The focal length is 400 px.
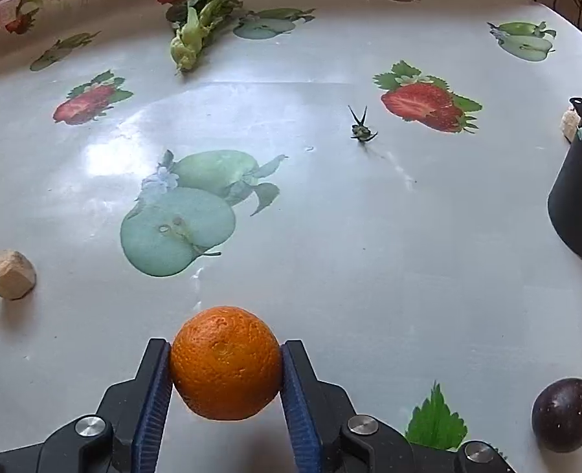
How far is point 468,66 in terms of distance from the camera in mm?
291

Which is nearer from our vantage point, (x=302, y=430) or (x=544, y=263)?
(x=302, y=430)

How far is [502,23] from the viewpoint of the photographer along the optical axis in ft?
1.156

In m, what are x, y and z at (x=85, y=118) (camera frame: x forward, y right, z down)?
(0.275, -0.159, -0.096)

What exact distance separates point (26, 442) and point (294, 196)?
0.572 ft

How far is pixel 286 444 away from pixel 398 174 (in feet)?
0.485

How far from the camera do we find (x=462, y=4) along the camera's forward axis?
15.30 inches

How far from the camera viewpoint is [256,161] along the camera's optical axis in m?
0.224

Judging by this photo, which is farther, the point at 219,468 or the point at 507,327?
the point at 507,327

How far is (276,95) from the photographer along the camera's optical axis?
0.879ft

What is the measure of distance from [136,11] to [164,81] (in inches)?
9.08

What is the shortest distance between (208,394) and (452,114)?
9.19 inches

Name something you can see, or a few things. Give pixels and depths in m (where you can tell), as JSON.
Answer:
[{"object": "green leafy vegetable", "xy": [196, 30], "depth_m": 0.304}, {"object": "dark purple fruit", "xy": [564, 413]}]

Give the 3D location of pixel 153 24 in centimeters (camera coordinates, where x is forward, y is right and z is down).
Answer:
(40.3, -15.2, -25.4)

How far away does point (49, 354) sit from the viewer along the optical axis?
0.495ft

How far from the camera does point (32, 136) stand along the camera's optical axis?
0.883 ft

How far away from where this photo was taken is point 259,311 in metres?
0.164

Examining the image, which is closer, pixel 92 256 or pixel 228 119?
pixel 92 256
